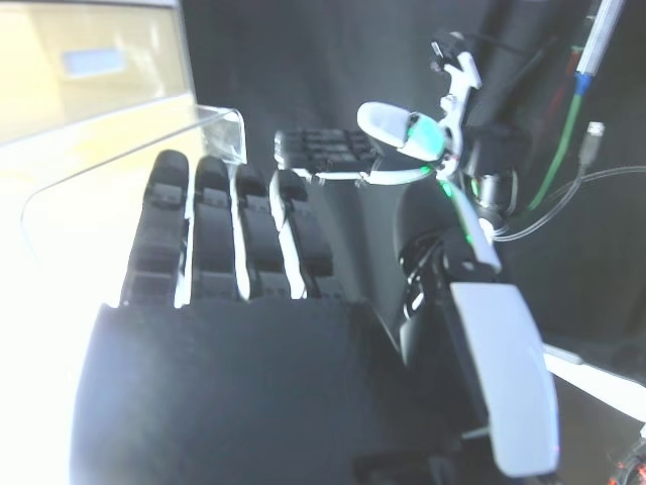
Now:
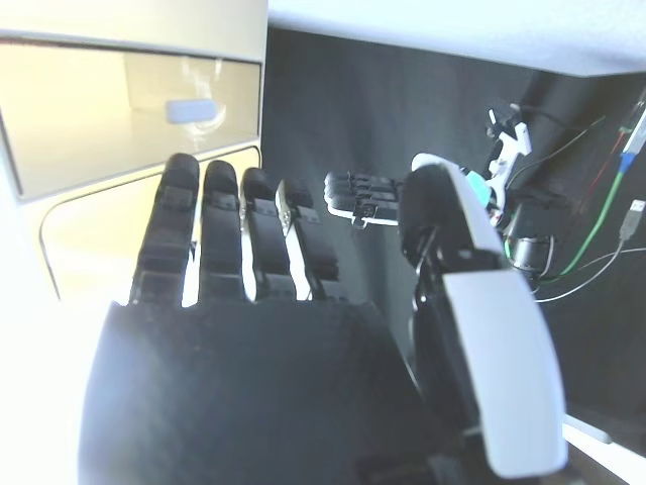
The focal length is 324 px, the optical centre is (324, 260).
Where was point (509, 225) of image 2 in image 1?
[468, 164]
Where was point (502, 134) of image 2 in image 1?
[447, 67]
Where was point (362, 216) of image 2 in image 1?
[316, 172]
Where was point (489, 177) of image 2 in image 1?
[441, 116]
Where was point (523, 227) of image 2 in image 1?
[483, 165]
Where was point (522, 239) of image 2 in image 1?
[484, 177]
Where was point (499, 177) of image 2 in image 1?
[452, 114]
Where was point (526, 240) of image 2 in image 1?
[488, 179]
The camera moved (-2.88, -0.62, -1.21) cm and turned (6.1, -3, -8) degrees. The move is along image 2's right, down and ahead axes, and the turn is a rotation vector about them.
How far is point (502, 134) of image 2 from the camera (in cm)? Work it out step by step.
Match in image 1: (447, 67)
Lens distortion: small
Without the rotation = (447, 67) rotated by (-6.1, 3, 8) degrees = (482, 126)
Disparity in x = 482 - 502 = -20 px
Pixels from centre = 482 - 324 = 158 px
Depth = (focal length · move right - pixels from centre · move ahead) / disparity = (324 · (-2.88) - 158 · (-1.21)) / (-20) = (-933.12 - (-191.18)) / (-20) = -741.94 / (-20) = 37.1 cm
